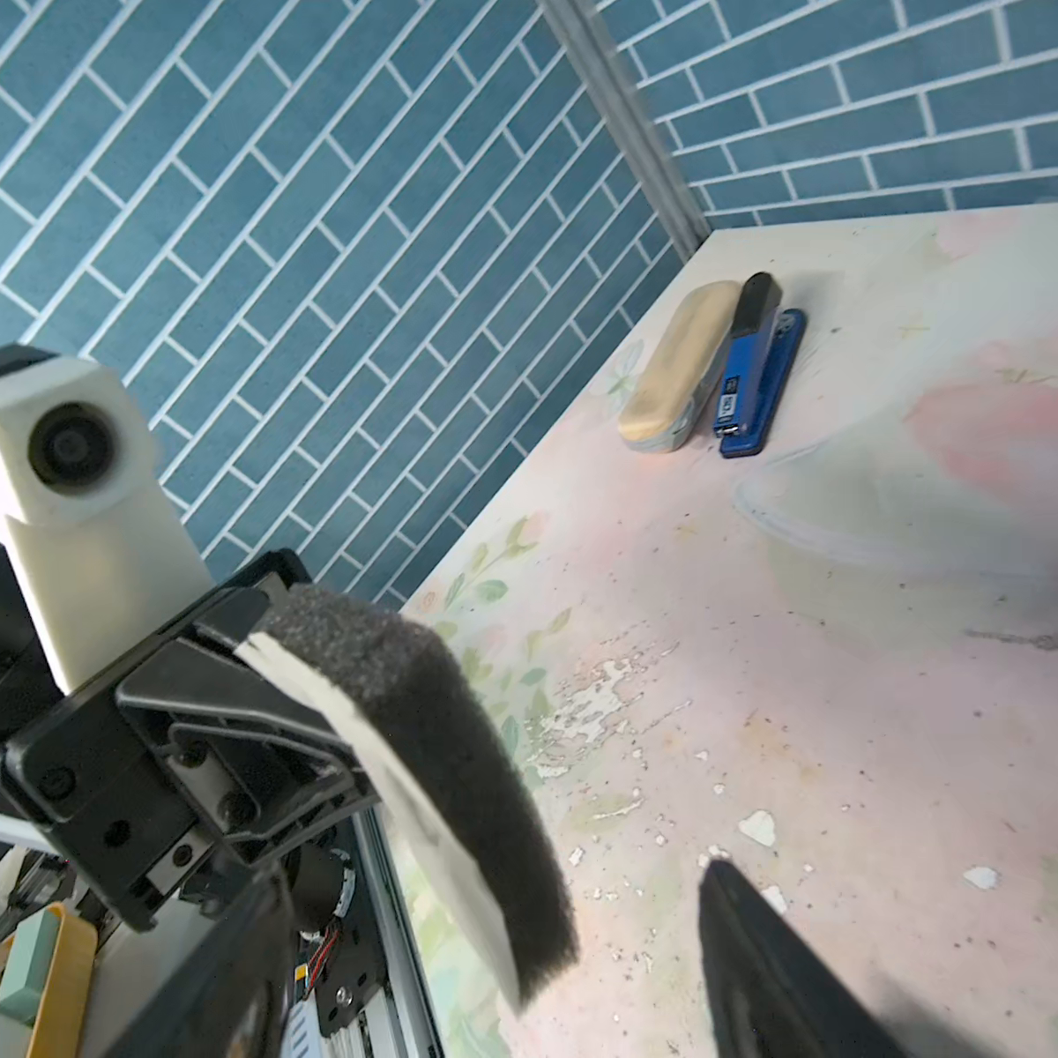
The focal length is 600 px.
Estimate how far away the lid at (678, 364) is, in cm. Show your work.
True size ~ 16.9 cm
Opposite edges: (637, 442), (724, 281)
Apparent size = sqrt((724 - 637)**2 + (442 - 281)**2) = 183 px
Depth = focal length * true size / apparent size = 600 * 16.9 / 183 = 55.4 cm
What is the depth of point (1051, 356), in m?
0.379
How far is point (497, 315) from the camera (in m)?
0.728
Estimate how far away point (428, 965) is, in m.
0.440
